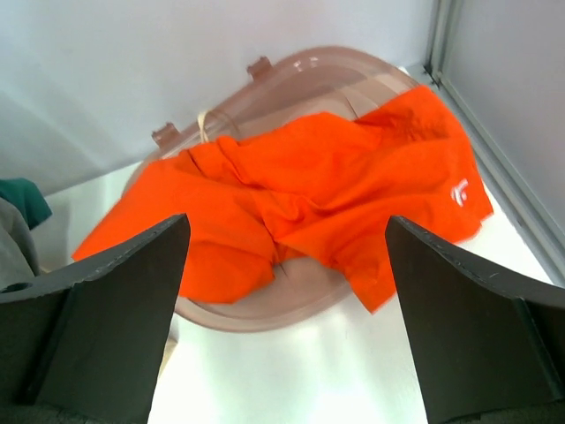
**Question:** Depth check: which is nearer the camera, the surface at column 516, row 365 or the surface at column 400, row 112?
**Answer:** surface at column 516, row 365

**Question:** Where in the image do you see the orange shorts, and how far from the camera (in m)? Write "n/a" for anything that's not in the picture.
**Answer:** column 300, row 177, 0.465 metres

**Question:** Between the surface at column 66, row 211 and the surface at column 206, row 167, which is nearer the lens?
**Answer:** surface at column 206, row 167

